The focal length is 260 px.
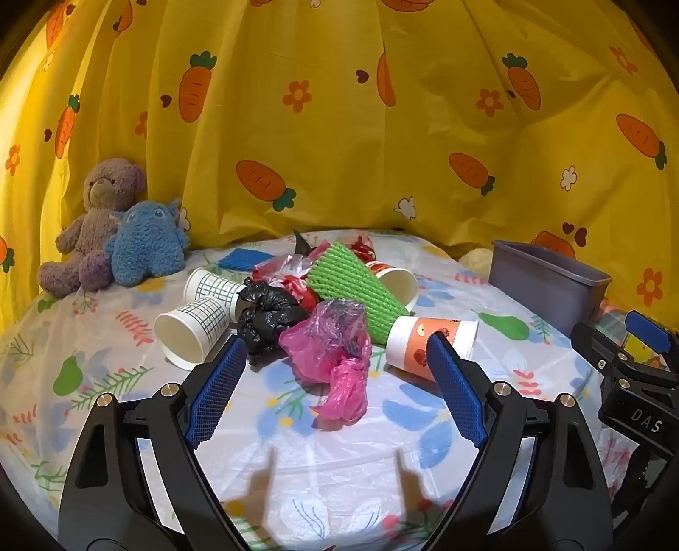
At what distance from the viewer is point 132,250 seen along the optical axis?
0.391 meters

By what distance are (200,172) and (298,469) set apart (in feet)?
1.711

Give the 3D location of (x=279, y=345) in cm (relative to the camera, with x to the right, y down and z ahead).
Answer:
(-5.7, 7.5, 24.8)

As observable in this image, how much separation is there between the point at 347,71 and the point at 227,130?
0.915 feet

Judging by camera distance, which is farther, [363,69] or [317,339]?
[363,69]

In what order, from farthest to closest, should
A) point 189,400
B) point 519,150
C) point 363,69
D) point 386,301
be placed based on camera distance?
point 519,150 > point 363,69 > point 386,301 > point 189,400

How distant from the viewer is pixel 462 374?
7.7 cm

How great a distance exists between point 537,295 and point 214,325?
46.0 centimetres

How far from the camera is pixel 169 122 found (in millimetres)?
421

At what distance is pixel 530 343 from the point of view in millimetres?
263

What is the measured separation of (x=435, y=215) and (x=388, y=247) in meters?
0.205

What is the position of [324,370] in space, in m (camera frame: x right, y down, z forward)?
(-0.009, 0.084, 0.205)

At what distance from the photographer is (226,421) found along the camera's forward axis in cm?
18.1

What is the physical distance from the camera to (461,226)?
2.235 feet

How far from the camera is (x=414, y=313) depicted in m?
0.347

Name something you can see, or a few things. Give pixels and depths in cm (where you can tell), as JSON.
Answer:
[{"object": "purple teddy bear", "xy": [91, 221]}, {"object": "crumpled black bag", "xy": [265, 314], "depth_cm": 26.0}, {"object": "pink plastic bag", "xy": [335, 356], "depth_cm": 20.8}, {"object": "yellow carrot curtain", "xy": [340, 127], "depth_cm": 49.1}, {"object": "green foam net", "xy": [357, 288]}, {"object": "orange-banded paper cup", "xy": [409, 344], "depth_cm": 22.1}]

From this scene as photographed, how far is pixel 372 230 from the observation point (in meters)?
0.632

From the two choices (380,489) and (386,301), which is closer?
(380,489)
